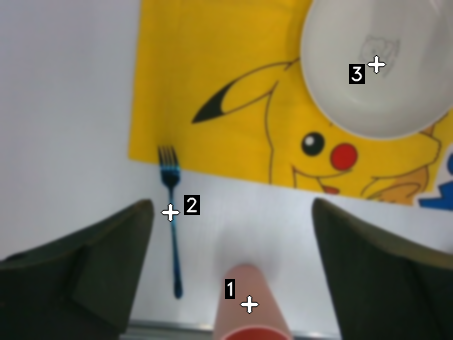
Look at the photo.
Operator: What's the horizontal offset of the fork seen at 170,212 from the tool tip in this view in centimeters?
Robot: 7.8 to the left
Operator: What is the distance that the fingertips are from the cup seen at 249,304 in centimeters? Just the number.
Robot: 17.7
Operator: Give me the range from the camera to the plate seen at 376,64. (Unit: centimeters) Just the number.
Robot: 32.0
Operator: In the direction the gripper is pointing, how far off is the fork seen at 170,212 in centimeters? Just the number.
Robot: 10.5
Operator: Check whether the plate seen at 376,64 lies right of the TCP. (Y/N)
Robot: Y.
